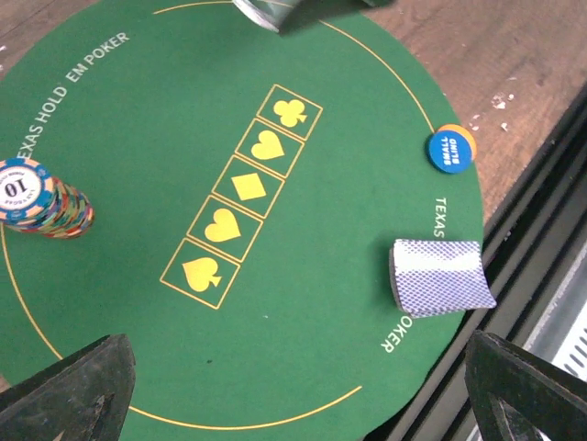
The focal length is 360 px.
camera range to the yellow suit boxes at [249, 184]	34.1 cm
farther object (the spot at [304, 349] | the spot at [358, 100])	The spot at [358, 100]
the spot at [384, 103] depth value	38.7 cm
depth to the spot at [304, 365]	31.0 cm
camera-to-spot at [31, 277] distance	29.2 cm
